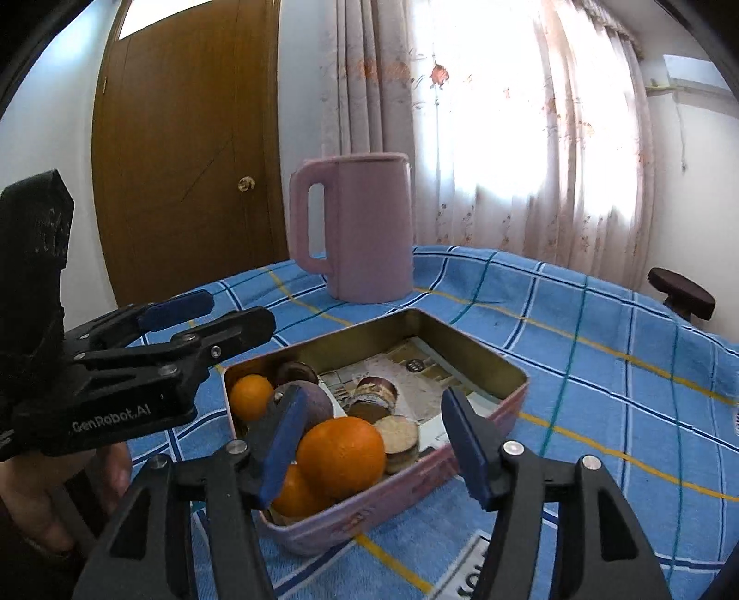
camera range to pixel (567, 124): 917 millimetres
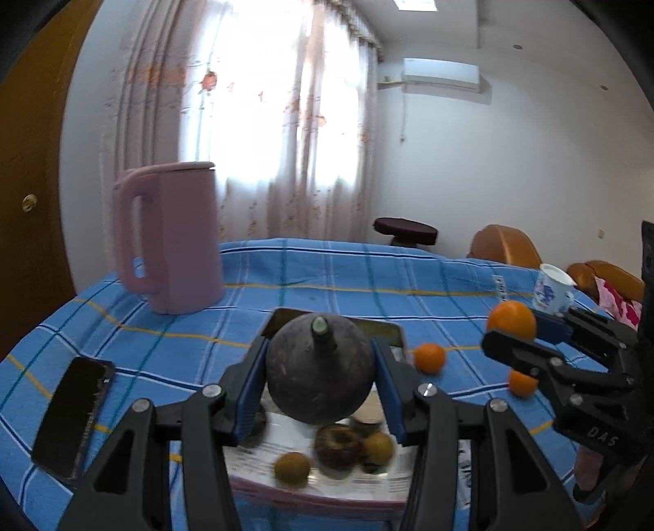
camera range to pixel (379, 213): 2590 millimetres
